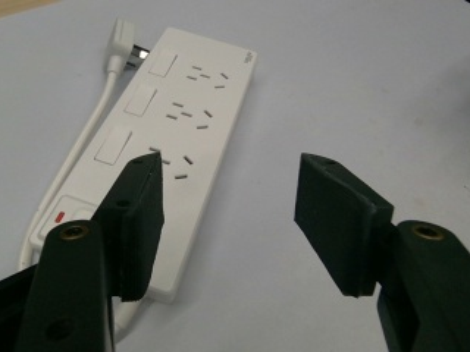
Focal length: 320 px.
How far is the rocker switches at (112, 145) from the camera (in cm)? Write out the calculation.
Actual size ≈ 2.8 cm
Edges: (103, 162), (124, 128)
Size in pixels = √((124 − 103)² + (162 − 128)²) = 40 px
Distance from the camera = focal length × actual size / size in pixels = 320 × 2.8 / 40 = 22.4 cm
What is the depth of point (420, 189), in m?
0.249
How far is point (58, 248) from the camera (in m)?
0.067
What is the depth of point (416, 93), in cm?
30.9
